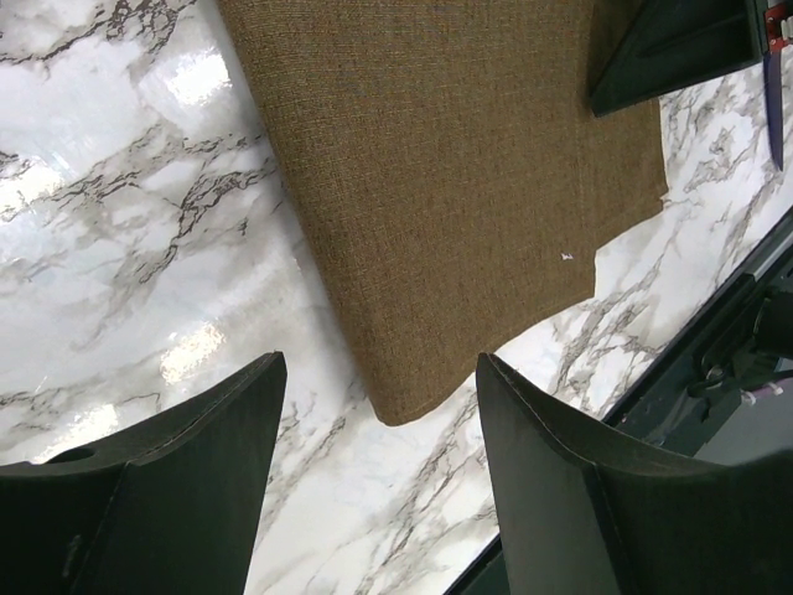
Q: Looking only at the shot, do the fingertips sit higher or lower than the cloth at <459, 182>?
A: Lower.
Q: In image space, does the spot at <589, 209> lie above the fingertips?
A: Yes.
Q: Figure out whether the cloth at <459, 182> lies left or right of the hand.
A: Right.
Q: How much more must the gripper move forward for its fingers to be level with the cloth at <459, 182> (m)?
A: About 0.142 m.
